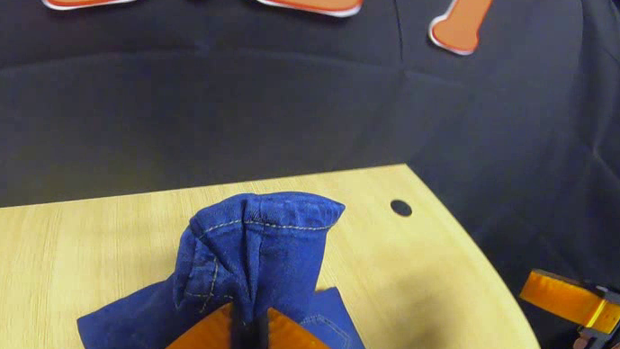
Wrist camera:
1. What's the z-distance of the surface at x=36, y=335 from the camera (inches)?
9.3 inches.
2. I need the actual distance from the wooden table near x=36, y=290 to the blue jeans near x=256, y=245, not the on-screen one. (Unit: inches)
20.6 inches.
3. The wooden table near x=36, y=290 is it farther from camera than the surface at x=436, y=236? Write 1 for yes and 0 for no.
0
4. What's the camera's distance to the surface at x=52, y=14 (inches)?
6.4 inches.
5. Give me the depth of the surface at x=256, y=166. (Unit: inches)
21.1 inches.
6. What's the depth to the surface at x=257, y=96 (inches)?
15.2 inches.
